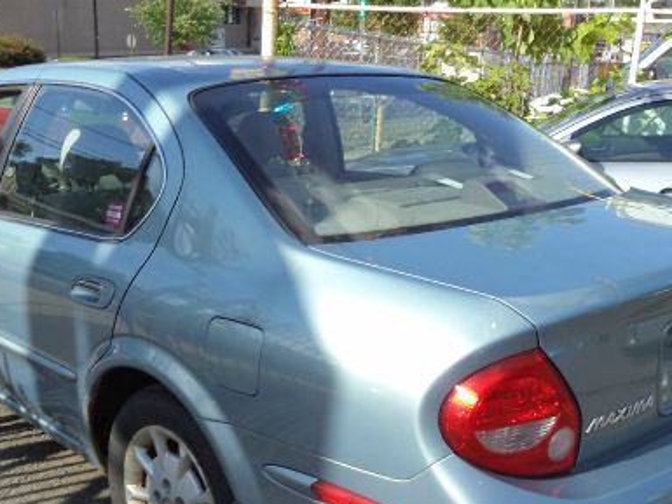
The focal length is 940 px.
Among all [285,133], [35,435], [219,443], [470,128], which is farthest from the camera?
[35,435]

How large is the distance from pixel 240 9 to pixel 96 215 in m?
75.4

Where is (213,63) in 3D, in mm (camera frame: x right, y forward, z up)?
(-438, 3427, 674)

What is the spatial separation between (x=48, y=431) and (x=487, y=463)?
197 cm

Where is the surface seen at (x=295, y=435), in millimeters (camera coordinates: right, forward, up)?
(-98, 2280, -447)

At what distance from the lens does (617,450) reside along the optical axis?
229 cm

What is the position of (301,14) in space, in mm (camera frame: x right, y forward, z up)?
(-383, 10518, 2600)

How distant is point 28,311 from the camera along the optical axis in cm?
329

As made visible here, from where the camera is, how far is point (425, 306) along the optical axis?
2.15m

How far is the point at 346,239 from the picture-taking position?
2531mm

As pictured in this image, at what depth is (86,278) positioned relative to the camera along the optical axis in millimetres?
2993

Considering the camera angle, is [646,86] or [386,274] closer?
[386,274]

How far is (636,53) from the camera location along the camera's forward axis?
809cm

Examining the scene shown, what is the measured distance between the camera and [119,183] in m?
3.06

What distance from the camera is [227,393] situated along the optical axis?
2447 mm

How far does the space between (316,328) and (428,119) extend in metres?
1.47

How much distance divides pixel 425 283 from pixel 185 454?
36.9 inches

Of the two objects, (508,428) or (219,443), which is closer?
(508,428)

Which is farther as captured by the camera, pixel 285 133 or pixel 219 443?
pixel 285 133

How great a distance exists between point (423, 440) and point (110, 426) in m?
1.43

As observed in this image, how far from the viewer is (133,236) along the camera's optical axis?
289 centimetres

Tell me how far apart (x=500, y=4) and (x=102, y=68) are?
5920 millimetres

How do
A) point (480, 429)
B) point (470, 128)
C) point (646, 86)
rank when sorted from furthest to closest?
1. point (646, 86)
2. point (470, 128)
3. point (480, 429)
